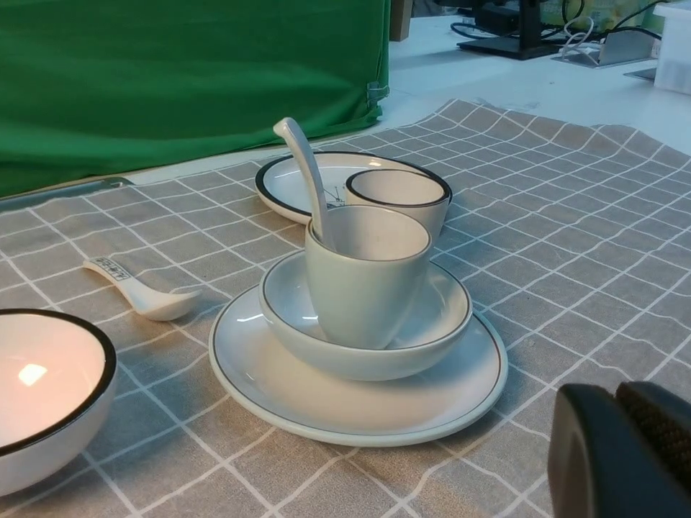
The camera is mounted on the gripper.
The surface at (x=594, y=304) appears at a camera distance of 50 cm.
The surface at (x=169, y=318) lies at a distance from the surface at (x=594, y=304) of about 32 cm.
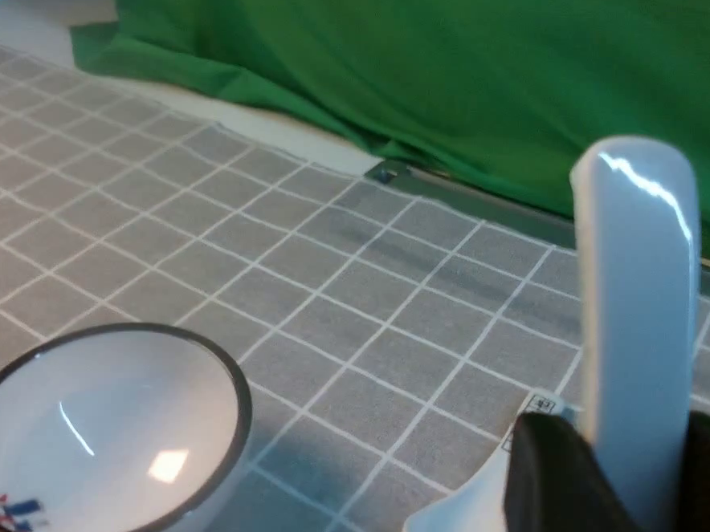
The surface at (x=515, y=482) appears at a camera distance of 10 cm.
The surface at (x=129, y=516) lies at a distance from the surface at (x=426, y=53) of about 36 cm.
